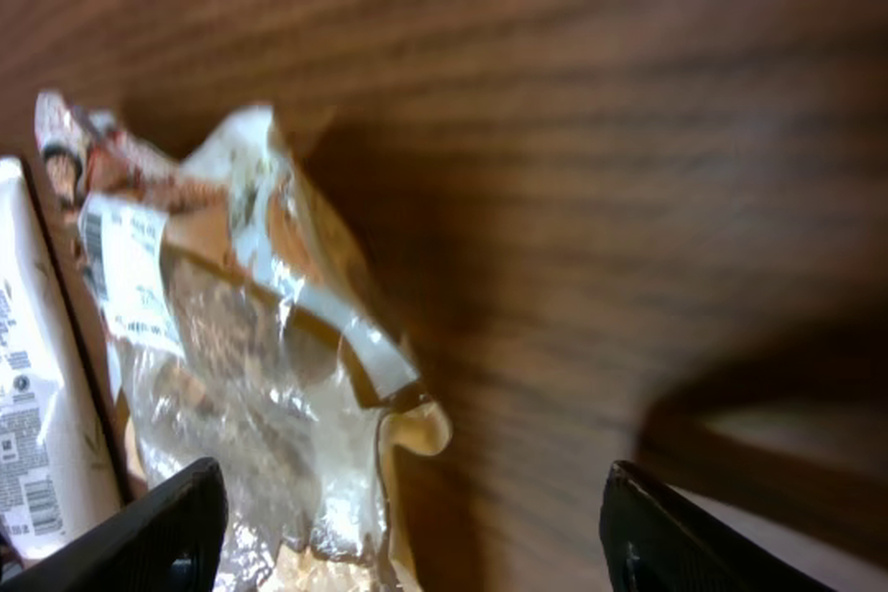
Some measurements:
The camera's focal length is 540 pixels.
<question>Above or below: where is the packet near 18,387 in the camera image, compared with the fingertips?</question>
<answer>Above.</answer>
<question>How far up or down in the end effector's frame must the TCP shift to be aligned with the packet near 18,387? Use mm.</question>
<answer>Down: 76 millimeters.</answer>
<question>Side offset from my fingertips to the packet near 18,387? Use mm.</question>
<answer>Left: 190 millimeters.</answer>
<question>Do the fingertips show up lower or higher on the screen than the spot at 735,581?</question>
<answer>Higher.</answer>
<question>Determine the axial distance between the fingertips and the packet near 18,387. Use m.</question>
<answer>Roughly 0.140 meters.</answer>
